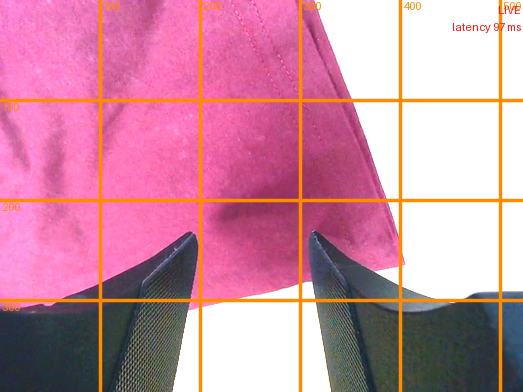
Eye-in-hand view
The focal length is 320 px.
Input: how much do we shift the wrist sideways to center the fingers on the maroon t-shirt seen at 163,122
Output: 0.040 m left
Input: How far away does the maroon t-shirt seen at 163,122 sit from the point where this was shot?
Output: 0.148 m
